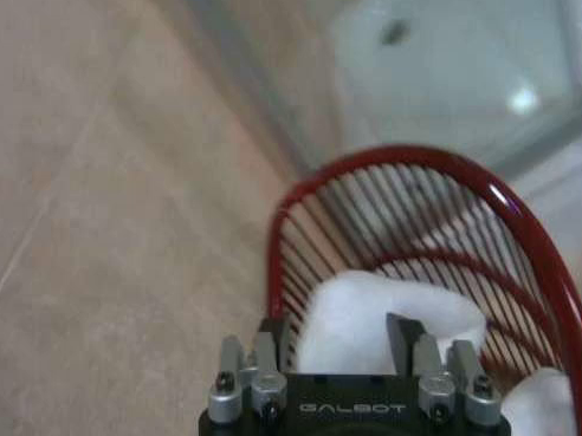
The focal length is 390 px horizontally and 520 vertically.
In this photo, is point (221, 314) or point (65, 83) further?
point (221, 314)

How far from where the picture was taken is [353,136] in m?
0.473

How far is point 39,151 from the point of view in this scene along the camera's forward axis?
0.226 m

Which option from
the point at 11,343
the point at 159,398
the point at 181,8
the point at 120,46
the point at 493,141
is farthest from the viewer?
the point at 493,141

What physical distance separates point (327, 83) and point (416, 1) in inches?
4.60

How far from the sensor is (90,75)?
27.3 centimetres

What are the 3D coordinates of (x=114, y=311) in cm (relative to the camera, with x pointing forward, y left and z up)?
(23.5, 10.3, -4.1)

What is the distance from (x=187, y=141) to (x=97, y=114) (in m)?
0.083

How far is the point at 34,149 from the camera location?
224 millimetres

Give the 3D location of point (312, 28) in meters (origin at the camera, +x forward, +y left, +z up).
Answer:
(0.411, -0.024, 0.153)

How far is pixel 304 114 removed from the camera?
45.0 centimetres

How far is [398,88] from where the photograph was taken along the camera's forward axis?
17.54 inches

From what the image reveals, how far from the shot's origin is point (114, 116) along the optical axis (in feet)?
0.919

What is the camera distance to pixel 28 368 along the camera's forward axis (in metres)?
0.190

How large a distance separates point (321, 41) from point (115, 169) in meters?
0.244

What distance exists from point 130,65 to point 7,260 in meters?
0.155

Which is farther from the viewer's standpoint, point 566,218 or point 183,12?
point 566,218

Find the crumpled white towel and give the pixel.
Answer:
[377,317]
